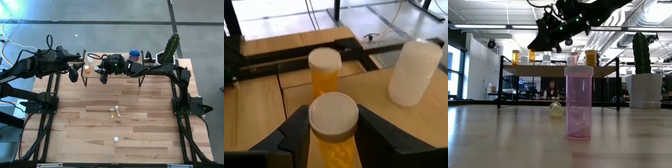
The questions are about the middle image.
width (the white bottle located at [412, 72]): 0.034 meters
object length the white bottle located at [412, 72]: 0.067 meters
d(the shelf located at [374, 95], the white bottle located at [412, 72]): 0.048 meters
